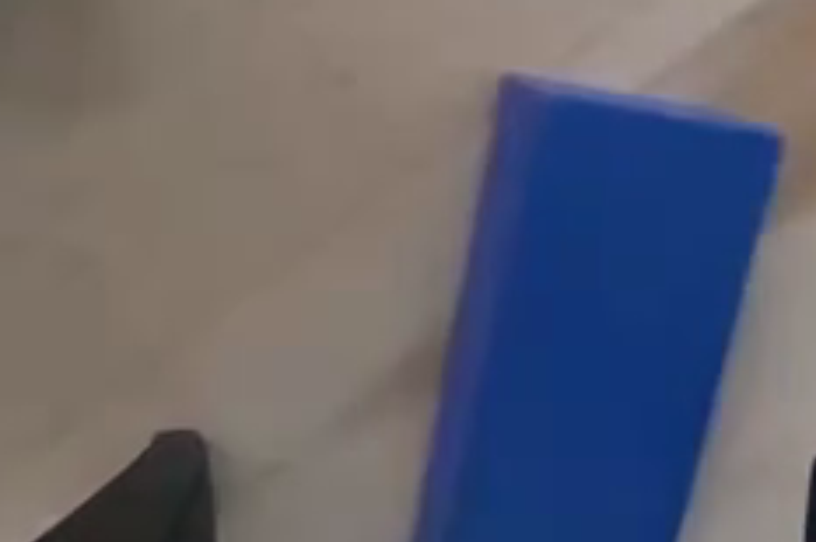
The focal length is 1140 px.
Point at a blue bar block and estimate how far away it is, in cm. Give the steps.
Position in the image: (625, 183)
Edges: (434, 435), (691, 488)
Size in the image = sqrt((691 - 434)^2 + (488 - 435)^2) = 262 px
Physical size: about 2.7 cm
Depth = focal length * physical size / size in the image = 1140 * 2.7 / 262 = 11.7 cm
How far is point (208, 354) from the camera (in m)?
0.116
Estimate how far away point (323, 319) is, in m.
0.118
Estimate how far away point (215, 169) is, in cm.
11.0
